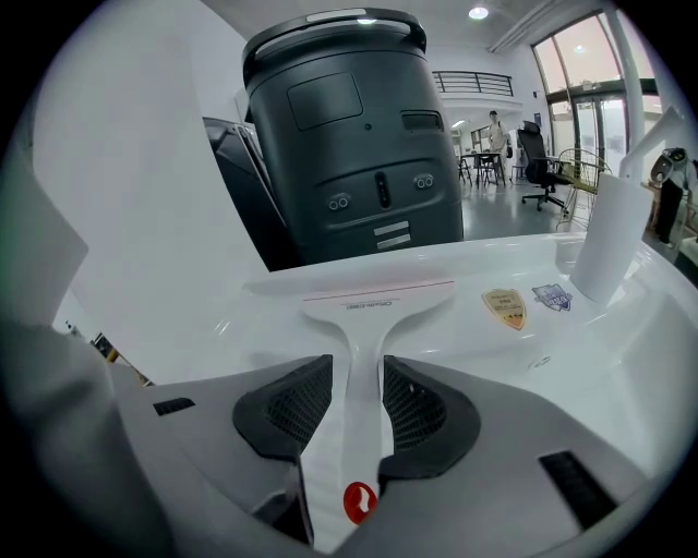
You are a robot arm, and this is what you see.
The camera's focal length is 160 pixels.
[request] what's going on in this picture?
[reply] a gripper with two dark pads holds a white tool over a glossy white surface, with a big dark grey machine-like object and a bright room behind it.
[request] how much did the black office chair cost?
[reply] can't tell from the photo
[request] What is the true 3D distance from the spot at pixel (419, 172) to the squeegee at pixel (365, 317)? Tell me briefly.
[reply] Straight line: 0.406 metres.
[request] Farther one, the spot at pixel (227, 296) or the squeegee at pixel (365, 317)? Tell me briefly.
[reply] The spot at pixel (227, 296).
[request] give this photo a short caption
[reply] gripper holding a white squeegee
